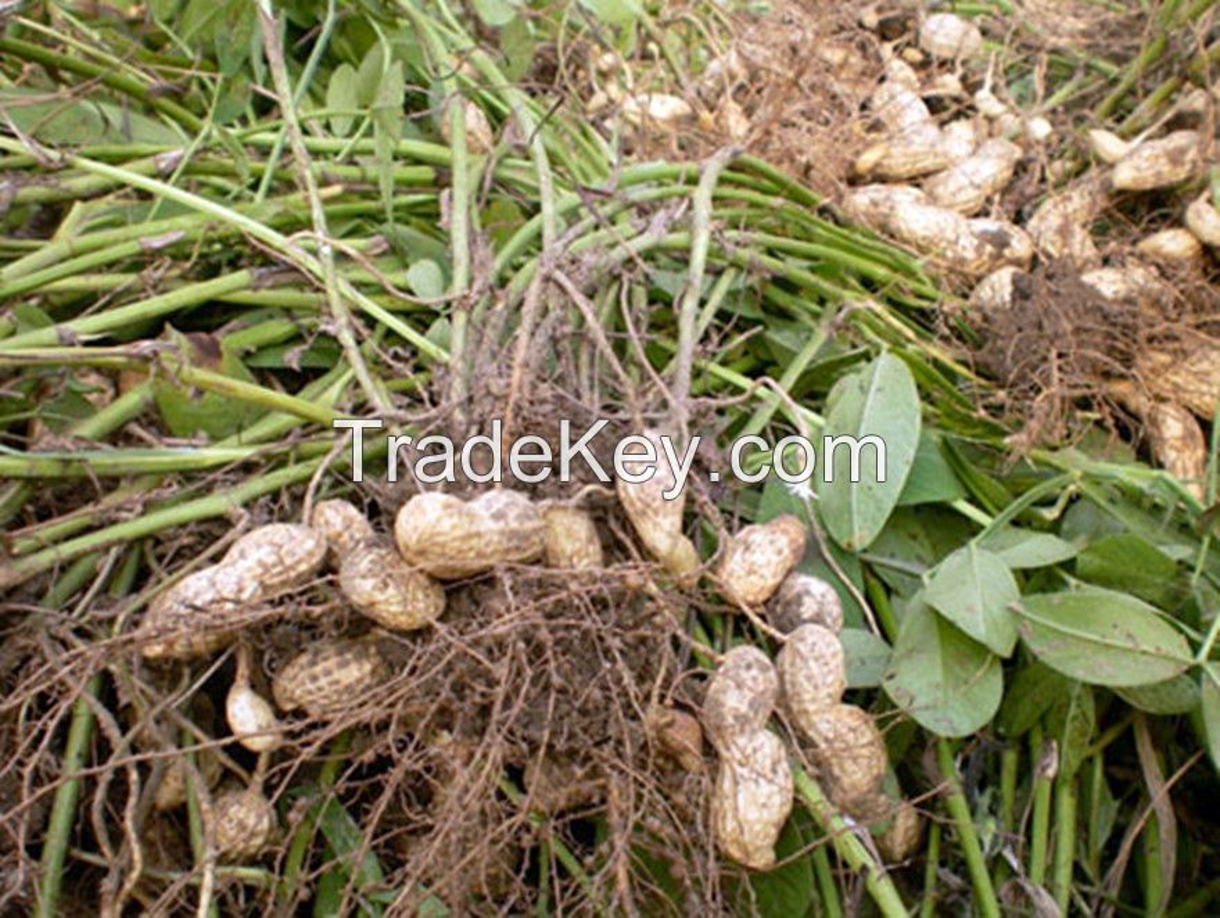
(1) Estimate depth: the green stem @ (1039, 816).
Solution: 49.0 cm.
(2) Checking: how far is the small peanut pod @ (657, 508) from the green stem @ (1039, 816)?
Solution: 12.8 cm.
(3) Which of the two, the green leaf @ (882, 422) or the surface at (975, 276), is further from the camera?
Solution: The surface at (975, 276).
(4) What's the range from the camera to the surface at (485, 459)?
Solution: 46.5 cm.
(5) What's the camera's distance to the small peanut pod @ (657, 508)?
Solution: 46.0 cm.
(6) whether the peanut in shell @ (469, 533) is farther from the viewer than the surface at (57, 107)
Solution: No.
